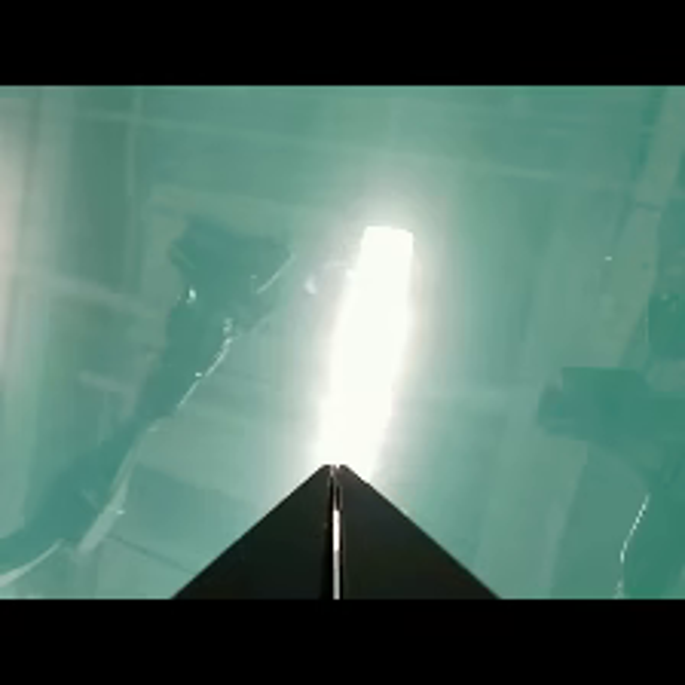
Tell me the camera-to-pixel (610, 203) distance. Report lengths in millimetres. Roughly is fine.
309 mm
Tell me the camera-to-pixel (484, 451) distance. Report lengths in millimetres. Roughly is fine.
342 mm
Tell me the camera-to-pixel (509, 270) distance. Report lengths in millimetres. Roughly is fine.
329 mm
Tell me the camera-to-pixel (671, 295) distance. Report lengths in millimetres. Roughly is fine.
302 mm
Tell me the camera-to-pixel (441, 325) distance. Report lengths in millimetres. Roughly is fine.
345 mm
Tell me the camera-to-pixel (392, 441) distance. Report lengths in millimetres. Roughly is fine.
362 mm
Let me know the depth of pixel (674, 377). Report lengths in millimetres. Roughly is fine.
305 mm
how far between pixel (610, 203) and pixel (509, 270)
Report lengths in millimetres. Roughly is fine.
50 mm
